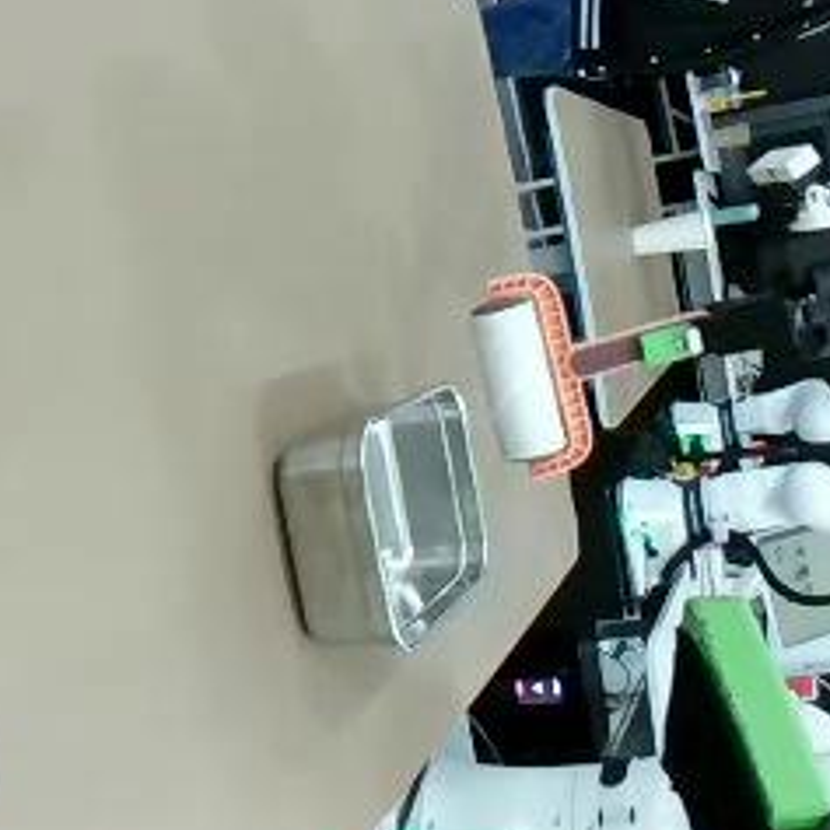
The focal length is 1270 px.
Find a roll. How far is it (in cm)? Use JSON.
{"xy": [506, 327], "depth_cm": 81.8}
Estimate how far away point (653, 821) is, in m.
1.028
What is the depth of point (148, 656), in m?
0.521
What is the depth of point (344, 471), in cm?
62.8
